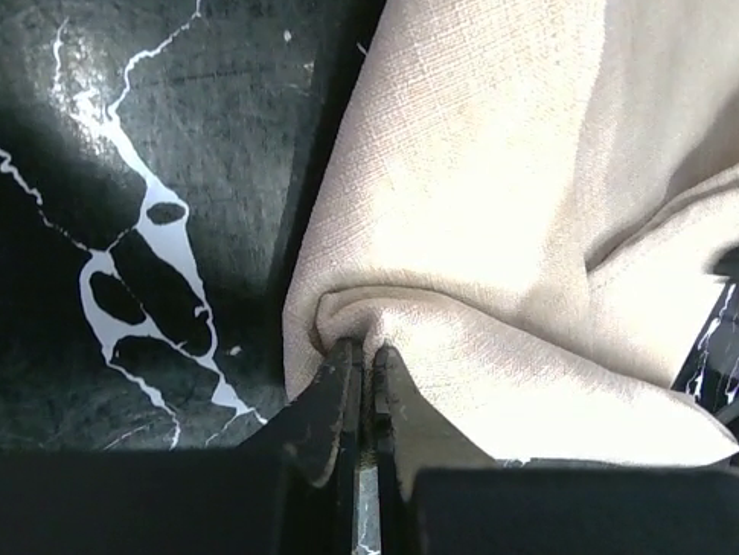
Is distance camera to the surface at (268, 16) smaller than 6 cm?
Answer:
no
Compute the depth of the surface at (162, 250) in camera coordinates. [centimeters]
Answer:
Approximately 12.2 cm.
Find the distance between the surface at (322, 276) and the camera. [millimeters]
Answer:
Estimated at 141 mm.
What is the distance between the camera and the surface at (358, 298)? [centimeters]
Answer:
About 14.5 cm.
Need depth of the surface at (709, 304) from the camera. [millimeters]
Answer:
Its depth is about 276 mm.
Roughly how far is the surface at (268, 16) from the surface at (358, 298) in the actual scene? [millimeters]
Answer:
It comes to 66 mm.
